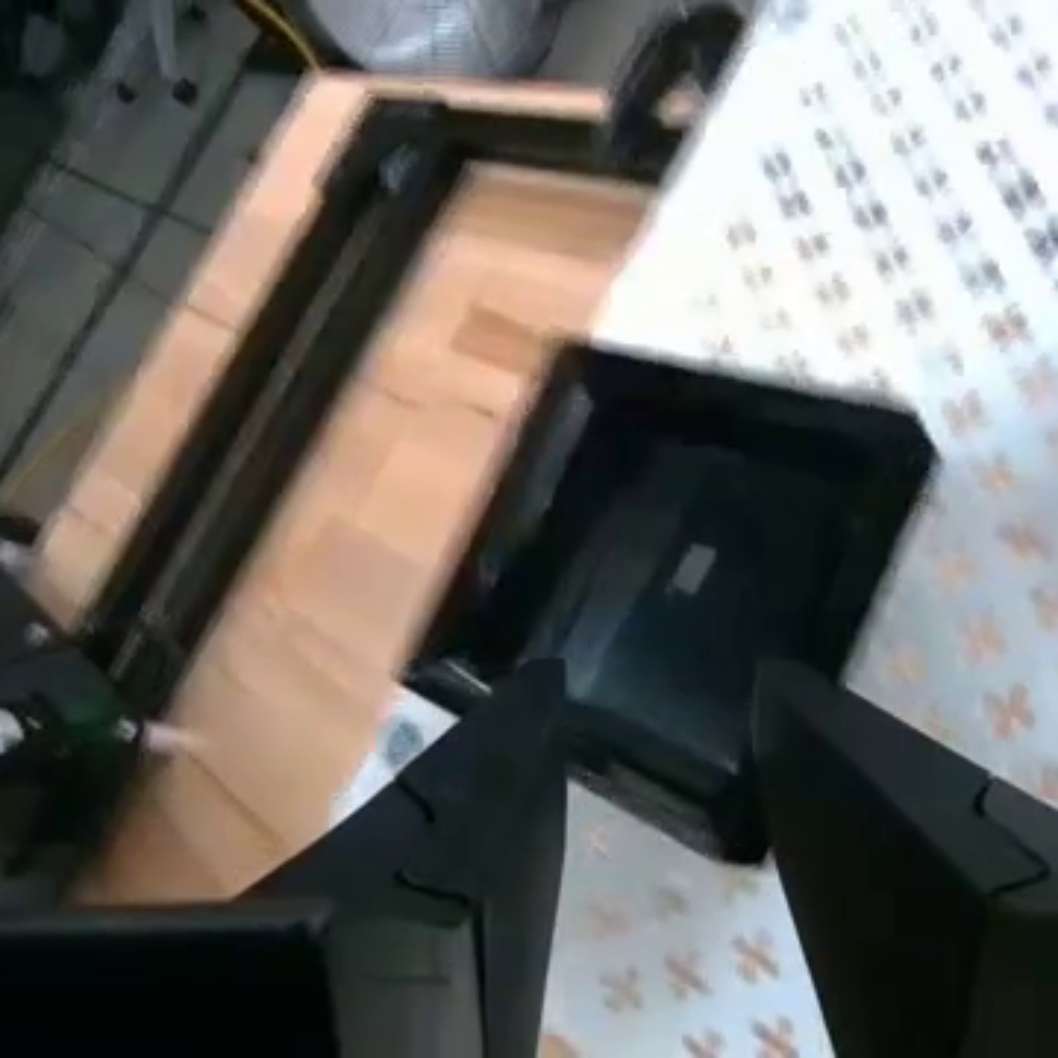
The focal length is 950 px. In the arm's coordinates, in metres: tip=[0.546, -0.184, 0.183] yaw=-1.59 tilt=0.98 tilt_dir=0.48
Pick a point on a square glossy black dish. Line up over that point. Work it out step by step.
Square glossy black dish: at (697, 601)
Where the gripper would land: (825, 762)
Gap right in the image ≈ -0.007 m
Gap up in the image ≈ 0.020 m
Image right, in the arm's axes = (cos(yaw), sin(yaw)) = (cos(-1.59), sin(-1.59)) = (-0.019, -1.000)
Image up, in the arm's axes = (-sin(yaw), cos(yaw)) = (1.000, -0.019)
Move = gap right * image right + gap up * image up = -0.007 * (-0.019, -1.000) + 0.020 * (1.000, -0.019) = (0.020, 0.007) m
Goal = tip + move = (0.546, -0.184) + (0.020, 0.007) = (0.566, -0.177) m
Length of the move = sqrt(0.020^2 + 0.007^2) = 0.021 m
Lined up to begin with (within 0.02 m)? 0.021 >= 0.02, so no
